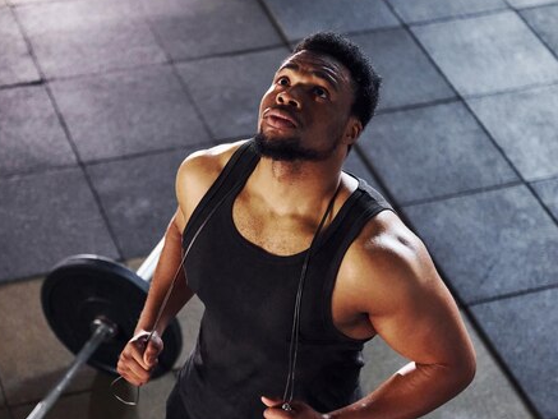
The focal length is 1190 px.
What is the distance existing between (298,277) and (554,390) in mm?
1942

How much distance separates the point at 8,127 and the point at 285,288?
2.64m

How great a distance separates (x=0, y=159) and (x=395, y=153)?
1566 mm

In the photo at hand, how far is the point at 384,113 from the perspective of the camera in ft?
16.6

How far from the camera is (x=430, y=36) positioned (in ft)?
18.1

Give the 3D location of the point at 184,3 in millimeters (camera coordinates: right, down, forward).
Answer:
(-434, -948, 5489)

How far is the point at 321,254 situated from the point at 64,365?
1.74 metres

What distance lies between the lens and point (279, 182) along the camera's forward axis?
2.36 meters

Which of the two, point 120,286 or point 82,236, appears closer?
point 120,286

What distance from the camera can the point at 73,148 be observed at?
4.63 meters

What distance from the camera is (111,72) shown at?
16.5 ft

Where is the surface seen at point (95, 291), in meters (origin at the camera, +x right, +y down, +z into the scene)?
(-0.54, 0.24, 3.47)

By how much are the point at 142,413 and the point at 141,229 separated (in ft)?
2.69

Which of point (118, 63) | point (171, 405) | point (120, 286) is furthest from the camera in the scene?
point (118, 63)

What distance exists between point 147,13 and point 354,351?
3.23 metres

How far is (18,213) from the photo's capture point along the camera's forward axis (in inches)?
170

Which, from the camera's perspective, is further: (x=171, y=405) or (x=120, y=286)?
(x=120, y=286)

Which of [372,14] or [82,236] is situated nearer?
[82,236]

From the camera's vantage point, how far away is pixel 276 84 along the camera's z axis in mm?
2339

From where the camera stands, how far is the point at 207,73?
16.7ft

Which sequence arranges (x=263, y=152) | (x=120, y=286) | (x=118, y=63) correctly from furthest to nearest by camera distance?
(x=118, y=63) > (x=120, y=286) > (x=263, y=152)

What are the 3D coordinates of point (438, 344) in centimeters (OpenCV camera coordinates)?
(31, 26, 231)

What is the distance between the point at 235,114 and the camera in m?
4.91
